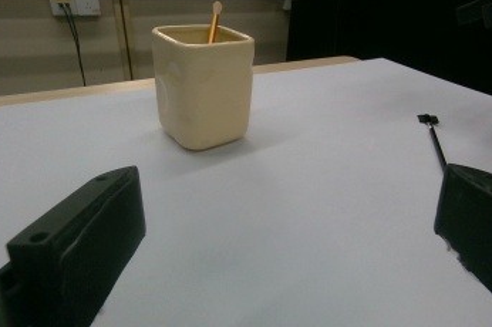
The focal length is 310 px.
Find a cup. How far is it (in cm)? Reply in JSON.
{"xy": [202, 86], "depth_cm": 28.1}
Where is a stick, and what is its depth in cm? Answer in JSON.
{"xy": [214, 22], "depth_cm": 33.6}
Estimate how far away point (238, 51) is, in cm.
28.8
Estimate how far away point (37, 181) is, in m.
0.267
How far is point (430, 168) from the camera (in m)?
0.336
